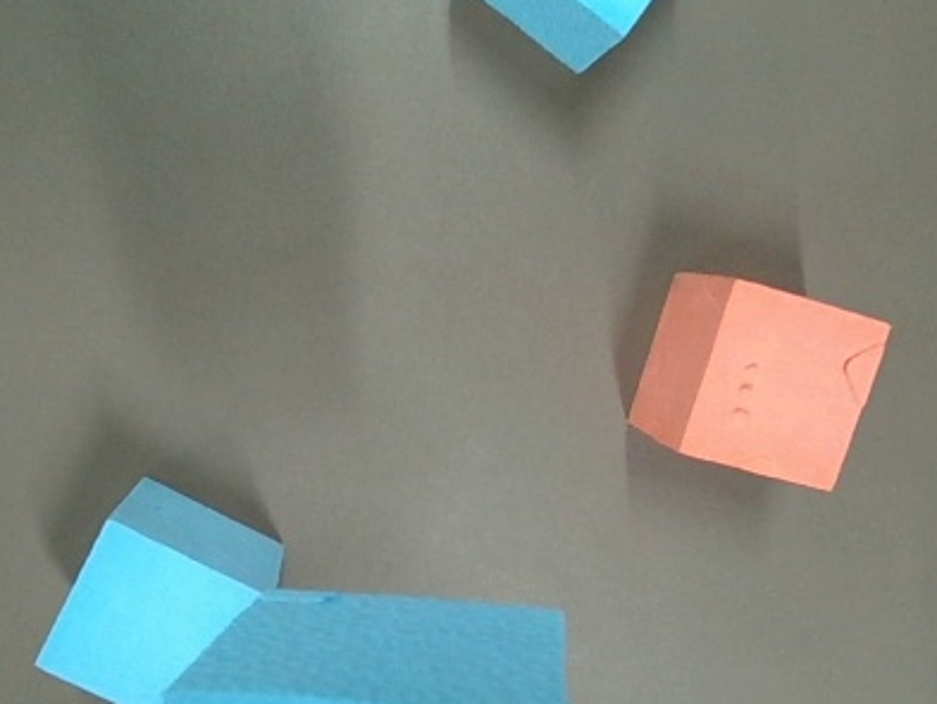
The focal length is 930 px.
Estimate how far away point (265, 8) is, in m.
0.330
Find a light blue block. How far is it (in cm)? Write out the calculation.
Location: (172, 571)
Edge pixels: (116, 702), (212, 510)
Size in pixels = √((212 − 116)² + (702 − 510)²) = 215 px
Actual size ≈ 7.7 cm
Depth = focal length × actual size / size in pixels = 930 × 7.7 / 215 = 33.3 cm
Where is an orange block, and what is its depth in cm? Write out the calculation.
Location: (759, 373)
Edge pixels: (651, 346), (860, 412)
Size in pixels = √((860 − 651)² + (412 − 346)²) = 219 px
Actual size ≈ 8.0 cm
Depth = focal length × actual size / size in pixels = 930 × 8.0 / 219 = 34.0 cm
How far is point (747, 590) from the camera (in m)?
0.395
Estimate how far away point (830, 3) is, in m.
0.350
